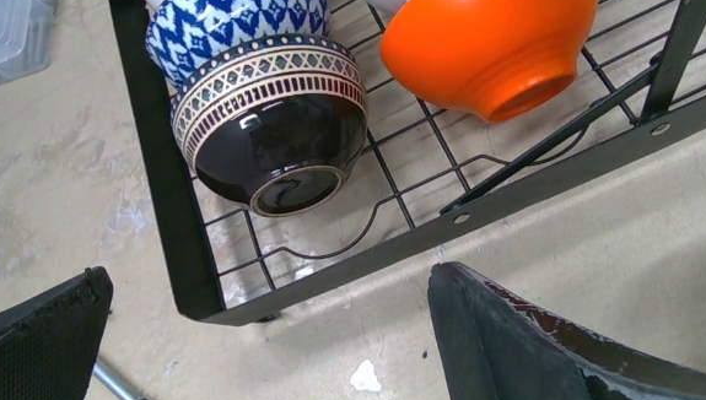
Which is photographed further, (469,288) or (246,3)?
(246,3)

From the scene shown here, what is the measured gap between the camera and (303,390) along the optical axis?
313 millimetres

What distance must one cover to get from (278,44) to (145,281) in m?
0.209

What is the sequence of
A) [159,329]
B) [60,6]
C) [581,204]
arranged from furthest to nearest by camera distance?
[60,6]
[159,329]
[581,204]

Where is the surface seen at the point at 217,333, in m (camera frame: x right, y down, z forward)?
(-0.088, 0.086, 0.339)

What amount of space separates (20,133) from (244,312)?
324 mm

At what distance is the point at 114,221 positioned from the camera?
0.390m

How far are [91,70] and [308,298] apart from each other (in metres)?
0.305

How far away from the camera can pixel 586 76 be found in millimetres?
314

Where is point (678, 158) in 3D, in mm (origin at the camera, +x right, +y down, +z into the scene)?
(170, -22, 290)

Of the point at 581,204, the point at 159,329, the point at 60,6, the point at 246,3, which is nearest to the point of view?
the point at 246,3

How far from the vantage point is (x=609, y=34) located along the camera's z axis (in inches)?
12.50

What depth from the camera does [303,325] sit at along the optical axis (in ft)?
1.062

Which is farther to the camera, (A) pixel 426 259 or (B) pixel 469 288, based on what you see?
(A) pixel 426 259

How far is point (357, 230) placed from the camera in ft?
1.085

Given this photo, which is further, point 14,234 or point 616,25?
point 14,234

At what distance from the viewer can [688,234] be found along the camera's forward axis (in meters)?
0.279

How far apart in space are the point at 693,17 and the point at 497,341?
5.18 inches

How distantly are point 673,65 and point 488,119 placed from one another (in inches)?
3.41

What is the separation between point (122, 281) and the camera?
372 millimetres

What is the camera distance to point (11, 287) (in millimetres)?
403

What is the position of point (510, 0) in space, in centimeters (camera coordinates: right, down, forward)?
(6.6, -8.5, 22.7)

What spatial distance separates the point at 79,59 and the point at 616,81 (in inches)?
16.86
